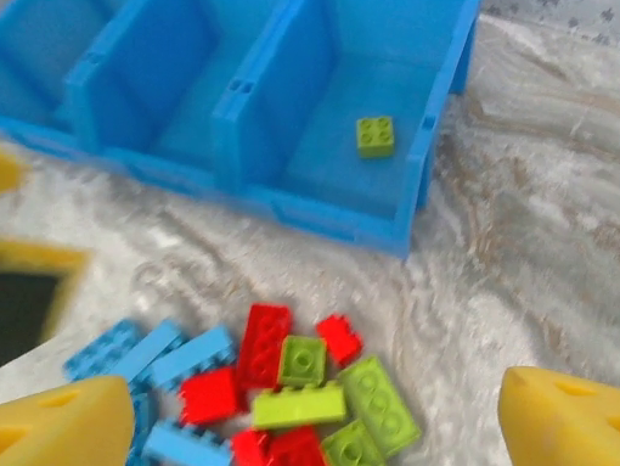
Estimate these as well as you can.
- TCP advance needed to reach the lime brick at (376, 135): 0.355 m
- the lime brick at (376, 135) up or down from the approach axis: down
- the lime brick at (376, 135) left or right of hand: right
